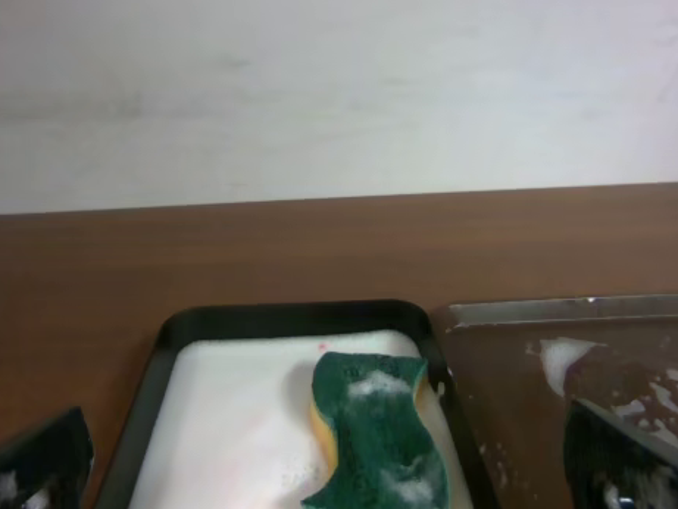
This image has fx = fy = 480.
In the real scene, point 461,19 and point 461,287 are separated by 31.7 centimetres, point to point.
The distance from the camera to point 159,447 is 27.9 centimetres.
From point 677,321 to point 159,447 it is 40.8 centimetres.
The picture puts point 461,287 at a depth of 44.4 centimetres.
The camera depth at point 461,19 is 54.9 centimetres.
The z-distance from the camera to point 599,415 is 8.5 centimetres.
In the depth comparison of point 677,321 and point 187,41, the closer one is point 677,321.
